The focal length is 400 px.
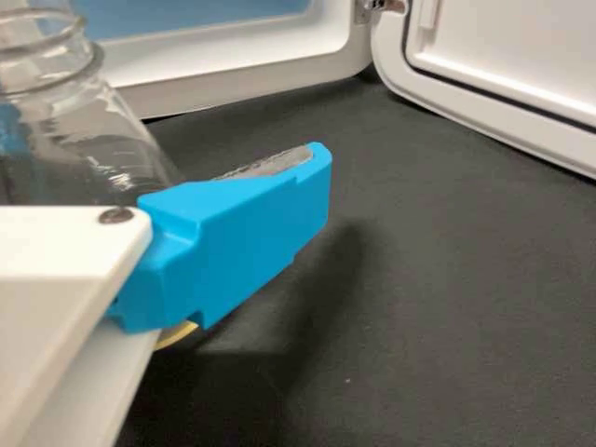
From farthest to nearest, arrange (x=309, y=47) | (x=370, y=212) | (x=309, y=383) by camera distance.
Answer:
(x=309, y=47) > (x=370, y=212) > (x=309, y=383)

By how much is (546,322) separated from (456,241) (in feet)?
0.17

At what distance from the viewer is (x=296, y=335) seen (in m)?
0.17

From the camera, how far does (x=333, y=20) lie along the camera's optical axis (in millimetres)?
303

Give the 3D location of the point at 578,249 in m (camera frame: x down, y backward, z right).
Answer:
(0.012, -0.190, 0.132)

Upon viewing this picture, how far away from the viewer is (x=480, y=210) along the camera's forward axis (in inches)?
8.29

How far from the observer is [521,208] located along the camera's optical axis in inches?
8.27

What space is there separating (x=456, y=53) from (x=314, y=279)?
0.541 feet

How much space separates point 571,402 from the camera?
0.14 m

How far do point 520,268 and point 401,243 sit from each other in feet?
0.17

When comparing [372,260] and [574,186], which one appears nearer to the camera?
[372,260]

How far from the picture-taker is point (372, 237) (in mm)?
202

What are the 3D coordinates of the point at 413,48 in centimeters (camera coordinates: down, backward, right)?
(-11.1, -25.9, 7.5)

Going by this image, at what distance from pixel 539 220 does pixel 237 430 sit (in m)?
0.17

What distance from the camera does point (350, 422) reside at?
14.3 cm

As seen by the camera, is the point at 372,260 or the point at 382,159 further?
the point at 382,159

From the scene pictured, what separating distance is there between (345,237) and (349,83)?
15.8cm

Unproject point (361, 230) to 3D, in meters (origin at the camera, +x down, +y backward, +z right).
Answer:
(0.003, -0.206, 0.034)

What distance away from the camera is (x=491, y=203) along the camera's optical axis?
0.21 meters

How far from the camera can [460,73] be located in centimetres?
24.4

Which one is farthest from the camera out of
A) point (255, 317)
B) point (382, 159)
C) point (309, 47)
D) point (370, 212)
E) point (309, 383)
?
point (309, 47)

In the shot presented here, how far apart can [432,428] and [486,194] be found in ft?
0.42

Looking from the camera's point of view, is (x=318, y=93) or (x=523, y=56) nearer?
(x=523, y=56)
